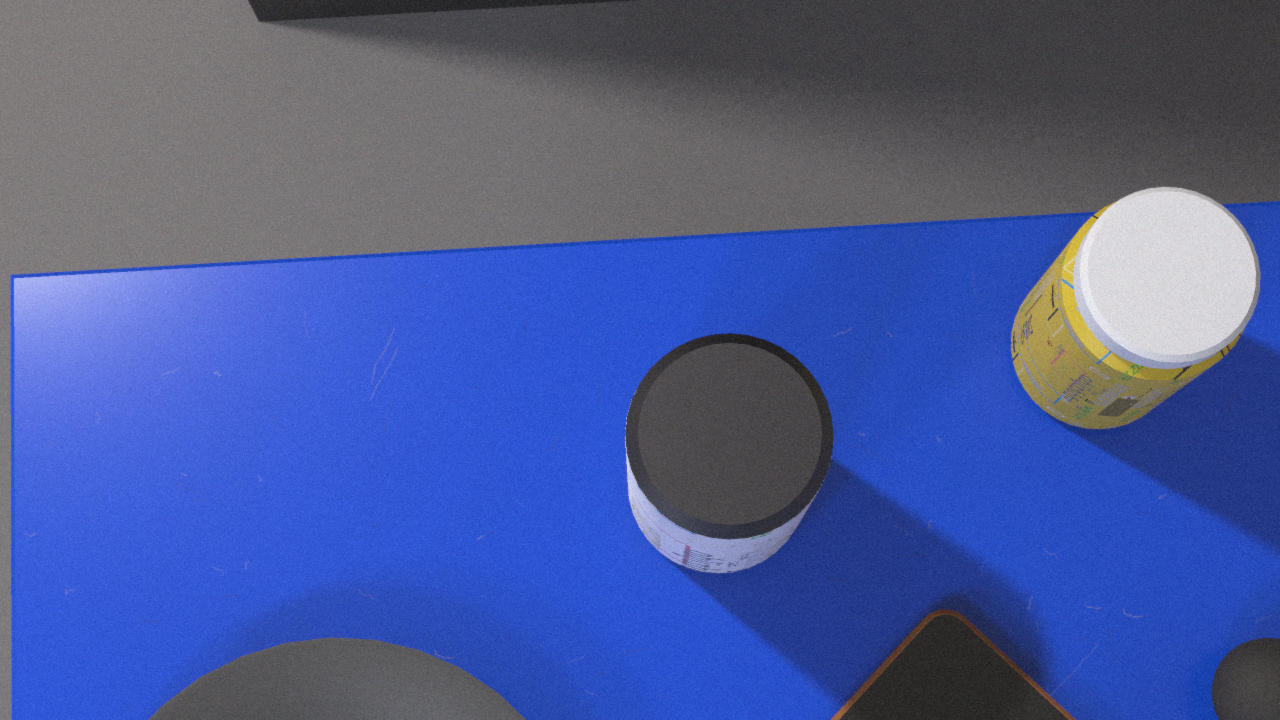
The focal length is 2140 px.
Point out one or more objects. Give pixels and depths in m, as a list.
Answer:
- can (725, 451): 0.672 m

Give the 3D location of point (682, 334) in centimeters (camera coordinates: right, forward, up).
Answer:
(1.6, 80.3, 1.0)

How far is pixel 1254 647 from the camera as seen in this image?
75.1 cm

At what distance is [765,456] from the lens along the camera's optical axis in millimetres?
671

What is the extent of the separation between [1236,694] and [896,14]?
2.741ft

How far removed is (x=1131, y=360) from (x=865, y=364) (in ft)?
0.45

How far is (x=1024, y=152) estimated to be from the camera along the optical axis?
147.9cm

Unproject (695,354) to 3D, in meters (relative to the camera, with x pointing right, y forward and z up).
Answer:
(0.018, 0.678, 0.002)

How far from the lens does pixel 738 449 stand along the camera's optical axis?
67.2 centimetres

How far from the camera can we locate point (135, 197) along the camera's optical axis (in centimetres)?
147.5

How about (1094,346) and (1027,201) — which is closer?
(1094,346)

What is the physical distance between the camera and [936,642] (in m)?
0.77

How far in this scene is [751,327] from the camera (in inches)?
31.65

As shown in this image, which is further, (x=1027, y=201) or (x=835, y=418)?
(x=1027, y=201)

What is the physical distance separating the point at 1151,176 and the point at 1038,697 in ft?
2.55

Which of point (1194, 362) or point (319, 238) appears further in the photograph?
point (319, 238)

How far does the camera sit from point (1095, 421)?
775 millimetres

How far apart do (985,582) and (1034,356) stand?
3.47 inches
